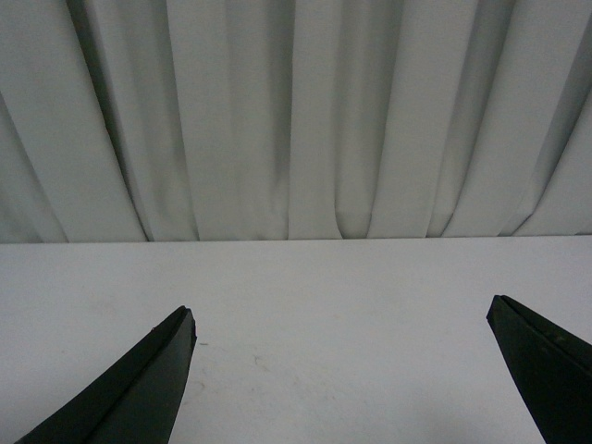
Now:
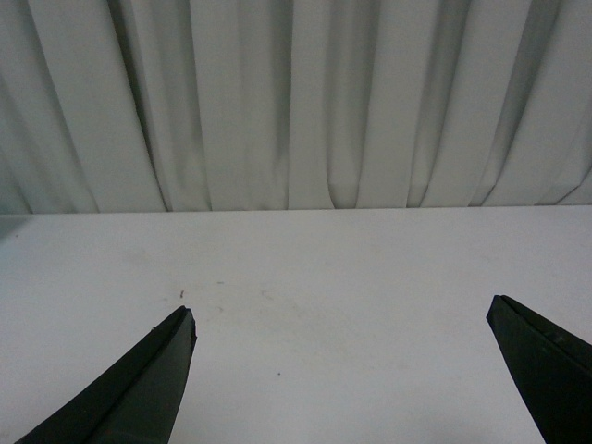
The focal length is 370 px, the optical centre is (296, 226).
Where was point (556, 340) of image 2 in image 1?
on the gripper
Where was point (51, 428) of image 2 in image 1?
on the gripper
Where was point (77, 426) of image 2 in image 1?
on the gripper
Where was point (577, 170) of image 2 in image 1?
out of view
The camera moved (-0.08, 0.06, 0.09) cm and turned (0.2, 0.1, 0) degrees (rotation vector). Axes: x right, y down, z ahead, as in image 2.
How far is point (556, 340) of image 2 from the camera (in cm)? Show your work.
Match in image 1: it moves with the camera, so can't triangulate
Depth by eye ~ 7.7 cm
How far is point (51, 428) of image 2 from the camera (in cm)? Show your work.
Match in image 1: it moves with the camera, so can't triangulate
Depth by eye ~ 6.5 cm
